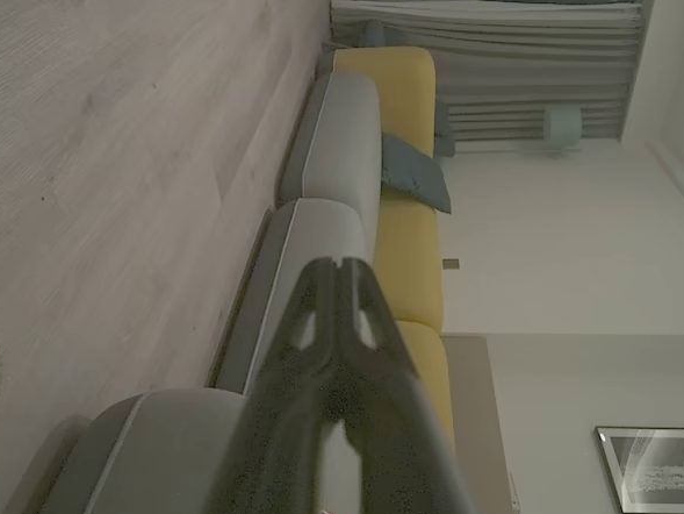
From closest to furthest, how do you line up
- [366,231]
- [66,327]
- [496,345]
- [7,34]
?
[7,34] < [66,327] < [366,231] < [496,345]

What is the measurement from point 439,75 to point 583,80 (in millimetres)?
1076

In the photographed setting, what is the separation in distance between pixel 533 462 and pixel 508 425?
0.687ft

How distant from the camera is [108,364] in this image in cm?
99.8

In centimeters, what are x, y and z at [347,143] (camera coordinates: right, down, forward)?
(2.1, -47.7, 236.2)

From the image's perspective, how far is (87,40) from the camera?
2.919 feet

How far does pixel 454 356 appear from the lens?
9.506 ft

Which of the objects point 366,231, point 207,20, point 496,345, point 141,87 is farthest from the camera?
point 496,345

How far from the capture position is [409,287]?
8.368ft

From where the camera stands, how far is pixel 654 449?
2.660 m

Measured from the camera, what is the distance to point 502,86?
165.44 inches

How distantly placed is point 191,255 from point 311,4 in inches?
86.86

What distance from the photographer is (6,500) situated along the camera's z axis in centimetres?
74.4

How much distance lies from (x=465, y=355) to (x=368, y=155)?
115.0cm

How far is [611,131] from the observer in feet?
14.328

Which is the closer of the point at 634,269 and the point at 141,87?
the point at 141,87

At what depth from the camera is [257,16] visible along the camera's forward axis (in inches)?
76.58

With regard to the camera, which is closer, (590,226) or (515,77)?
(590,226)

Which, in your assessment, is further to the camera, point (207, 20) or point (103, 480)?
point (207, 20)

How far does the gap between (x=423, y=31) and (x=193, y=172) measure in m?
3.106

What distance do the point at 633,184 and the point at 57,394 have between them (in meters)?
3.986

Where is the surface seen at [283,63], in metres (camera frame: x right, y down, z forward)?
(-0.253, -0.832, 2.389)

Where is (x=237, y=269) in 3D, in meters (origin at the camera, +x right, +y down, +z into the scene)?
(-0.317, 0.035, 1.732)
